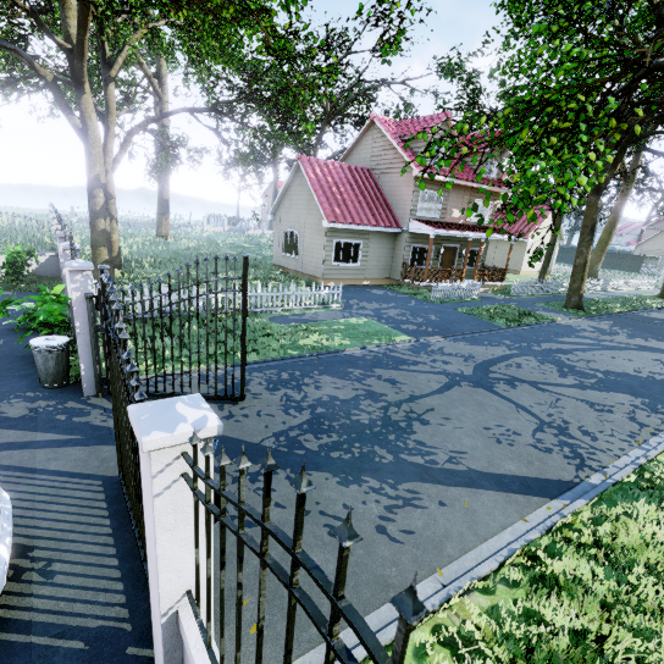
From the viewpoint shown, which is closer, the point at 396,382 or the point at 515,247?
the point at 396,382

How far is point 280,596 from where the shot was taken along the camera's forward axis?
3.88 meters

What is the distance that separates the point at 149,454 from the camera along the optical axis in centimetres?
204

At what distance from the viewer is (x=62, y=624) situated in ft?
11.0

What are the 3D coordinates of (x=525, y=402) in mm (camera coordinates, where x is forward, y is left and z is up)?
(9329, -4579, -1678)

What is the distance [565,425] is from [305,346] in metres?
6.92

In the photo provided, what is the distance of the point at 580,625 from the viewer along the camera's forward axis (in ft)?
13.0

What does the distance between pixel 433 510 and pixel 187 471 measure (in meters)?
4.24

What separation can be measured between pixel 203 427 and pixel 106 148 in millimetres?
19029

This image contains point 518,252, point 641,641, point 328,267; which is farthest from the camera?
point 518,252

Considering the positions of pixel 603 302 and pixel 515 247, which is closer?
pixel 603 302

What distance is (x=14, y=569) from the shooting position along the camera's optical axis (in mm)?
3824

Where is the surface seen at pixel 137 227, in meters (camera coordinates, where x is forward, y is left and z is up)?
(51.63, 25.77, 13.72)

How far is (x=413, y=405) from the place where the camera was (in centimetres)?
851

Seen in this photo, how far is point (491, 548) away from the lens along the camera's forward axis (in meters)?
4.83

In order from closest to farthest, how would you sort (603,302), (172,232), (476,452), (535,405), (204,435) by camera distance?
(204,435)
(476,452)
(535,405)
(603,302)
(172,232)

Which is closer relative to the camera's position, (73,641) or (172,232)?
(73,641)

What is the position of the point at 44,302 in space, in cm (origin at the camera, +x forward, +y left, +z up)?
(910, 682, 70)

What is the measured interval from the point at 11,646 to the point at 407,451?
5470mm

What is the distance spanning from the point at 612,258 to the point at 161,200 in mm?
59472

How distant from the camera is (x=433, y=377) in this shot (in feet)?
33.8

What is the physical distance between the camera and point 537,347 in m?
14.2

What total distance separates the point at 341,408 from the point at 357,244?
619 inches
